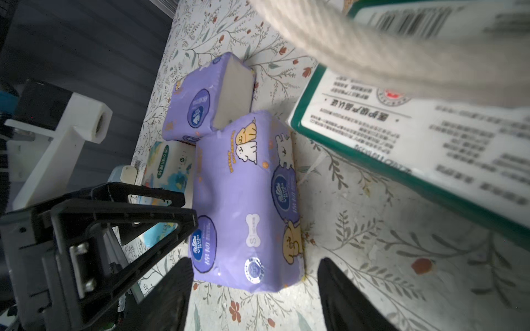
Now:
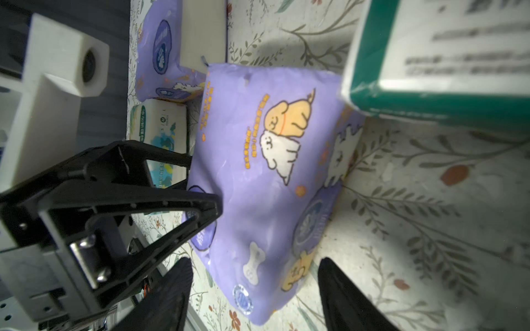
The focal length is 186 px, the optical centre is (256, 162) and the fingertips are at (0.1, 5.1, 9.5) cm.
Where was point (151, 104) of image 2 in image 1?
[175, 145]
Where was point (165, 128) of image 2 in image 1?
[182, 168]
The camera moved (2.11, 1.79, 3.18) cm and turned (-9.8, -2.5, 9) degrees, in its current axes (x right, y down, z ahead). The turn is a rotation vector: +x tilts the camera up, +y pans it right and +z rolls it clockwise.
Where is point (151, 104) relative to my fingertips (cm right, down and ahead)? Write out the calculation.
Same point in image 1: (175, 145)
Lens distortion: small
Corrected for the turn = (175, 145) rotated by (9.8, 2.5, -9) degrees = (178, 125)
Disparity in x = 178 − 151 = 27 px
Pixels from centre = 178 − 256 = -78 px
Depth = (focal length × move right − pixels from centre × move ahead) / disparity = (186 × 2.11 − (-78) × 3.18) / 27 = (392.46 − (-248.04)) / 27 = 640.5 / 27 = 23.7 cm
Right of the camera ≈ -13.4 cm
Down from the camera ≈ -6.9 cm
Offset = (right, down, depth) − fingertips = (-13.4, -6.9, 23.7) − (0.1, 5.1, 9.5) = (-13.5, -12.0, 14.2) cm
Would closing now pinch that exact spot? no
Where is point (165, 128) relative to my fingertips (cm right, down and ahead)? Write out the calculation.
Same point in image 1: (182, 168)
Lens distortion: small
Corrected for the turn = (182, 168) rotated by (9.8, 2.5, -9) degrees = (190, 147)
Disparity in x = 190 − 165 = 25 px
Pixels from centre = 190 − 256 = -66 px
Depth = (focal length × move right − pixels from centre × move ahead) / disparity = (186 × 2.11 − (-66) × 3.18) / 25 = (392.46 − (-209.88)) / 25 = 602.34 / 25 = 24.1 cm
Right of the camera ≈ -11.9 cm
Down from the camera ≈ -4.1 cm
Offset = (right, down, depth) − fingertips = (-11.9, -4.1, 24.1) − (0.1, 5.1, 9.5) = (-12.0, -9.2, 14.6) cm
Would closing now pinch that exact spot? no
